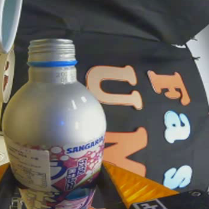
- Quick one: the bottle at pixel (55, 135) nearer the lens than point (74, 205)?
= yes
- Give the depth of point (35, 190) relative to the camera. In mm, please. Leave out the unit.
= 112
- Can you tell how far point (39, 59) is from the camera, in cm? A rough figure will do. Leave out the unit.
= 10
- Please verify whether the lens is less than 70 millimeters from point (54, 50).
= no
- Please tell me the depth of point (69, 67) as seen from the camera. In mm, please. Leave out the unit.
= 106
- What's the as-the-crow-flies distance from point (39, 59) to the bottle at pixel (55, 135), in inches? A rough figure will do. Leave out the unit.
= 2
